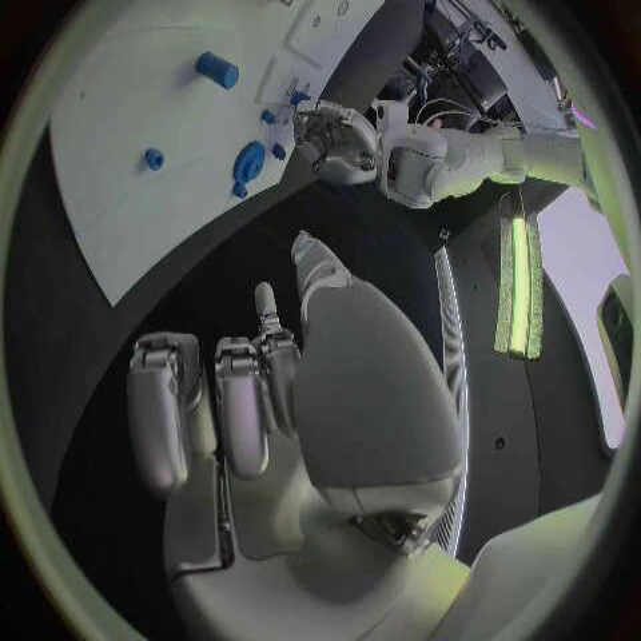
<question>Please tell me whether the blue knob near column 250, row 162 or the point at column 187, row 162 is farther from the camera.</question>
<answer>blue knob near column 250, row 162</answer>
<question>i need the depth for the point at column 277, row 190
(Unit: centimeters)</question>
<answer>42.3</answer>
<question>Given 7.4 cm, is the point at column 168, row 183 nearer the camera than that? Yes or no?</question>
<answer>No.</answer>
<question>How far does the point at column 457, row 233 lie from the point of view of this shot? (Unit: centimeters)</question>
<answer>206.7</answer>
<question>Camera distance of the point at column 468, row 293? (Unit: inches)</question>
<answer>61.0</answer>
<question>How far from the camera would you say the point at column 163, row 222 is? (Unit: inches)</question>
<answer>6.1</answer>
